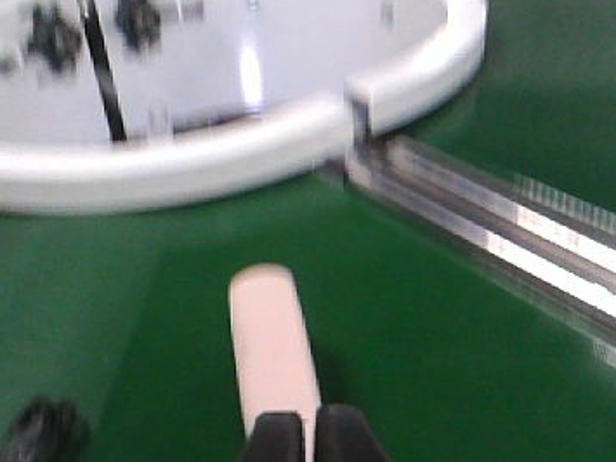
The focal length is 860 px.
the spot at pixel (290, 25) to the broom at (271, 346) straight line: 78 cm
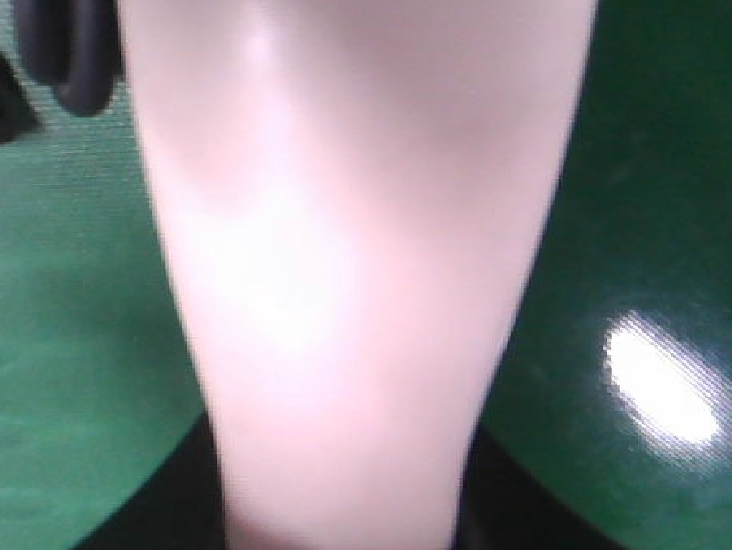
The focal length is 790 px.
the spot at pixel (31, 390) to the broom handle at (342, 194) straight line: 12 cm
